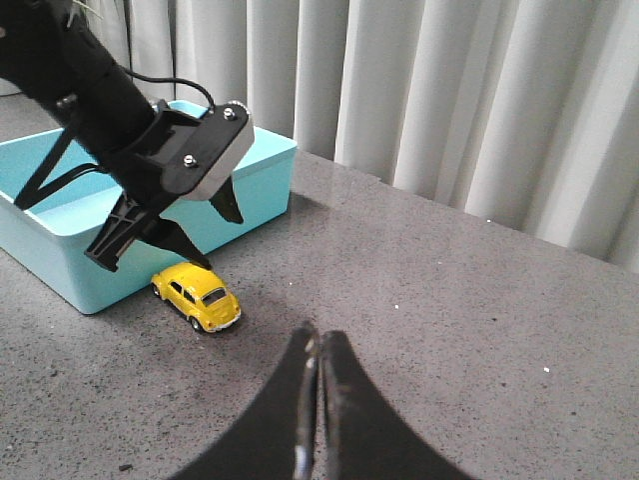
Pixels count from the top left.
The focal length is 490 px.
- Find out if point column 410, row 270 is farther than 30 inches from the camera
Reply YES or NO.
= NO.
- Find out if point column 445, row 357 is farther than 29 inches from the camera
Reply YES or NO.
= NO.
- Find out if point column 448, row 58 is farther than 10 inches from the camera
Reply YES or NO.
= YES.
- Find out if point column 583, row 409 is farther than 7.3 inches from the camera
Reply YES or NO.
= YES.
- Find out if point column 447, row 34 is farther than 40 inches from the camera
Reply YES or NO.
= NO.
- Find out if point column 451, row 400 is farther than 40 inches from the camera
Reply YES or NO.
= NO.
